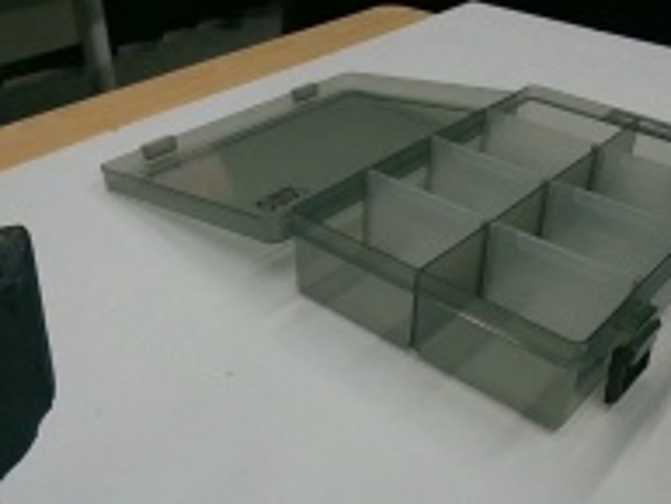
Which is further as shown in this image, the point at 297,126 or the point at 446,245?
the point at 297,126

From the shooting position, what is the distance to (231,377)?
0.932 feet

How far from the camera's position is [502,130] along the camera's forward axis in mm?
396

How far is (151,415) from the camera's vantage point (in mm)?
267

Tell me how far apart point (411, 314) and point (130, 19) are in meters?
2.348

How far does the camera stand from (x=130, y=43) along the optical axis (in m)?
2.446

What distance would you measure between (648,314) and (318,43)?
0.458 m

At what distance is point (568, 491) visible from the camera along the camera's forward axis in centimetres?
23.9

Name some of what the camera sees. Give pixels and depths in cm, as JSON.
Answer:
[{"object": "box", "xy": [523, 241], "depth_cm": 29.2}]

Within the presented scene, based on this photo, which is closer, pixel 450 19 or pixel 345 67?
pixel 345 67

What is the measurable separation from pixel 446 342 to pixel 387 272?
34 millimetres

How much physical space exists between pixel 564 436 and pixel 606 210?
0.106 meters

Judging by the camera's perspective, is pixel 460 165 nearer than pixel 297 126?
Yes

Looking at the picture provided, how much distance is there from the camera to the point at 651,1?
3.083 feet

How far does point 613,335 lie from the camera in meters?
0.253

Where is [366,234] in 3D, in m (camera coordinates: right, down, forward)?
(0.014, -0.008, 0.342)

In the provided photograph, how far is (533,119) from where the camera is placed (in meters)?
0.419

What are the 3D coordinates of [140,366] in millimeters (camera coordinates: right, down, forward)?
(-74, 44, 289)
